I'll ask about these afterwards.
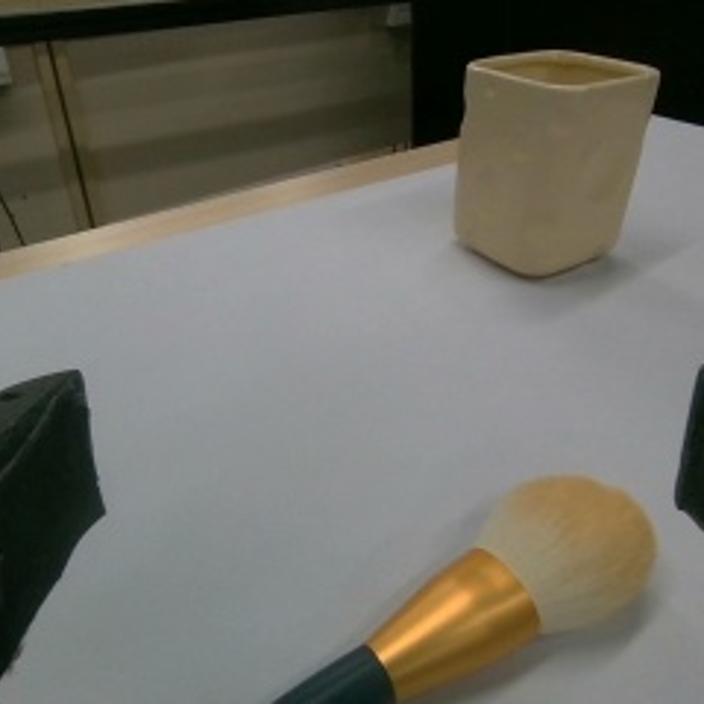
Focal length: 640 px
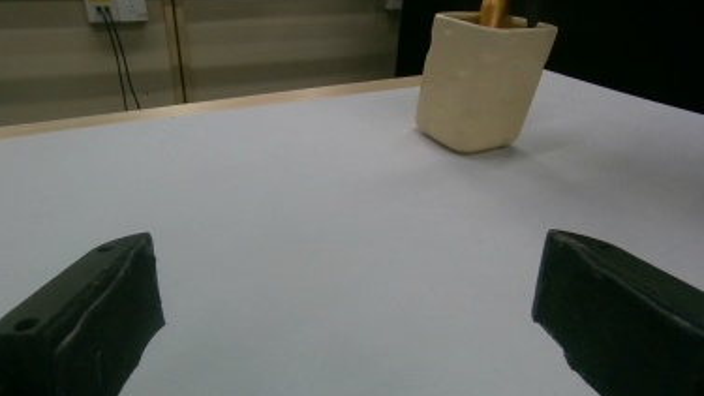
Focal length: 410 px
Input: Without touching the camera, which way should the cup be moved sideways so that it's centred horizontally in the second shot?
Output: left
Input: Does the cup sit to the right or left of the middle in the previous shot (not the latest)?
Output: right
